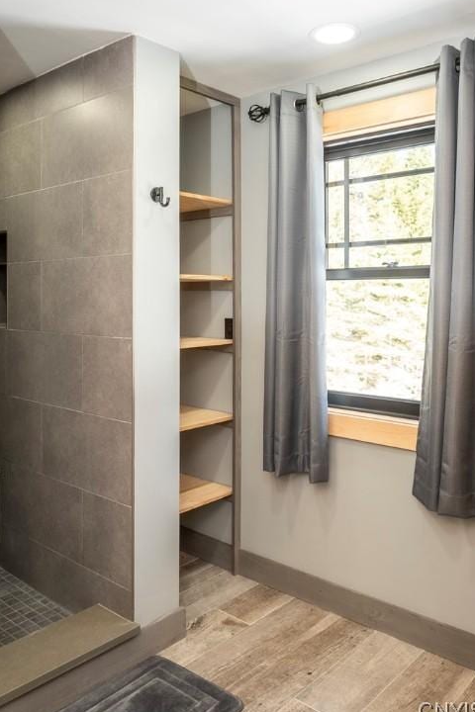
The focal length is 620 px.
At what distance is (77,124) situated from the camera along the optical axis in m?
2.59

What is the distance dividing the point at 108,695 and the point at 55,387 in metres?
1.26

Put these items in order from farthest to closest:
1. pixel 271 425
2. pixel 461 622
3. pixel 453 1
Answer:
pixel 271 425, pixel 461 622, pixel 453 1

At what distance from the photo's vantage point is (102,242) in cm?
251

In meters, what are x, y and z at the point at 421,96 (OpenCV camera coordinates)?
(0.72, -1.02, 2.45)

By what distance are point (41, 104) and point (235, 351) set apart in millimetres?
1450

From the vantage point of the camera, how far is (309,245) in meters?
2.69

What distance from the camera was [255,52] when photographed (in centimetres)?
252

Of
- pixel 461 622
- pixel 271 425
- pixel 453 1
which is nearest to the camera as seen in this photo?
pixel 453 1

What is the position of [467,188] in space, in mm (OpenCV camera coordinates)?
(822, -599, 2222)

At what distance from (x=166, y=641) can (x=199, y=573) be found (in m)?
0.65

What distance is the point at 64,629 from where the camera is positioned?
2.39 meters

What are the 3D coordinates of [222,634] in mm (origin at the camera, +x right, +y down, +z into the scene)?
(-65, 1186, 2652)

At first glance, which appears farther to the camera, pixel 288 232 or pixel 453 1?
pixel 288 232

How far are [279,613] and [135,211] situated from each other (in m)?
1.88

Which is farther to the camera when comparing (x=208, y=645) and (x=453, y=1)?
(x=208, y=645)

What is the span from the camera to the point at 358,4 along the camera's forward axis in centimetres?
211

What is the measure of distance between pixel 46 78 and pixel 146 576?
219 centimetres

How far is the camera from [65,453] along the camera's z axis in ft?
9.05

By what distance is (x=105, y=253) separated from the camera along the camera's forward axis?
250 cm

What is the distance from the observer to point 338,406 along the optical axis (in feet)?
9.28

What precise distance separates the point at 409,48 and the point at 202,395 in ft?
6.16

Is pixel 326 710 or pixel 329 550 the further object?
pixel 329 550
